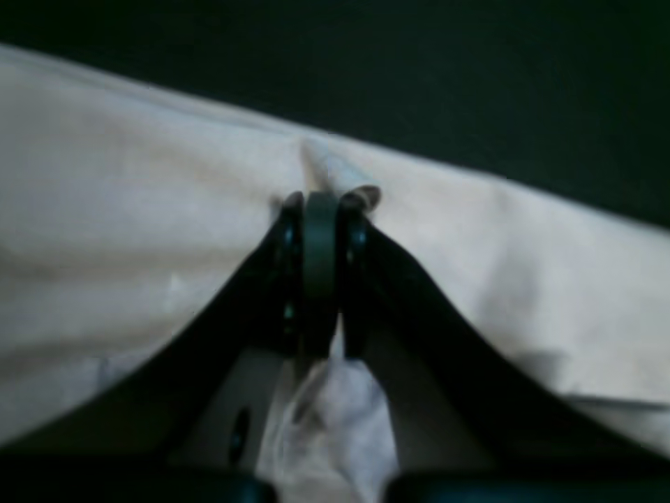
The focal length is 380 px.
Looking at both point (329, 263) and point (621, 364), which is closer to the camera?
point (329, 263)

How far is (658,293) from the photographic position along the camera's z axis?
0.397ft

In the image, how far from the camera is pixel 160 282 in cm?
15.4

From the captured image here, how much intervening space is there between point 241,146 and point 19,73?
9.5cm

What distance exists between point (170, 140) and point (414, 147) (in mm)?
89

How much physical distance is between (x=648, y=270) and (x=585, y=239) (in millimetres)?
20

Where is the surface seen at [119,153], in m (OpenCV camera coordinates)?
(-0.082, -0.038, 0.145)

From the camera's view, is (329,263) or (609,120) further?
(609,120)

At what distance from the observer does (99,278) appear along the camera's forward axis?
157mm

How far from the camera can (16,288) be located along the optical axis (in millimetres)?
163

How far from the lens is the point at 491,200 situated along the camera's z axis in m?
0.132

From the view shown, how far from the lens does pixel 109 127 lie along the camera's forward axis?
144mm

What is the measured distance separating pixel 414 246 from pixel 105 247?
123 mm

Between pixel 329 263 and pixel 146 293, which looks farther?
pixel 146 293

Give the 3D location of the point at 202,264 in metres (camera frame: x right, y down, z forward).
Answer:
(-0.052, 0.005, 0.150)

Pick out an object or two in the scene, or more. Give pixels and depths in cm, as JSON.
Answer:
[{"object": "T-shirt", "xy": [55, 245], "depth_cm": 15.5}]

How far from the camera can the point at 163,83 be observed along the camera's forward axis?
5.61 inches

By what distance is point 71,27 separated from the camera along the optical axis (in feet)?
0.470
